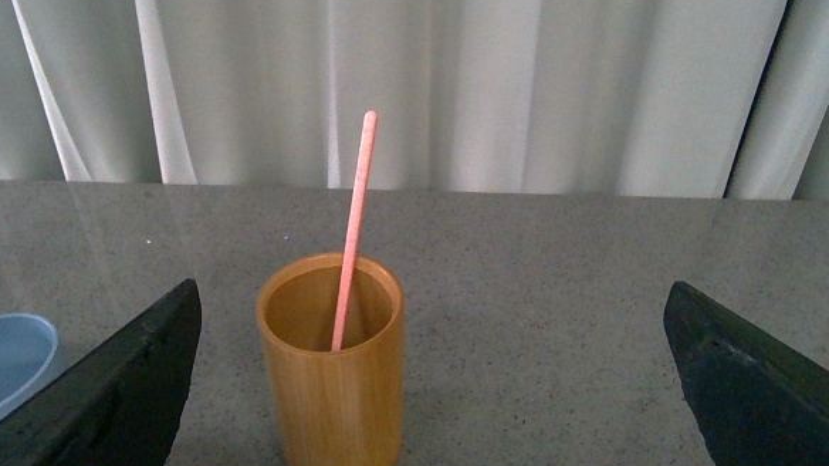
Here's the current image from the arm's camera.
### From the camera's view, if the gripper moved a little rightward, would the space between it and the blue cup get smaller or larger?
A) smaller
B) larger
B

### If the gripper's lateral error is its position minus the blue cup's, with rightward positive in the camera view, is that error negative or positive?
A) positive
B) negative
A

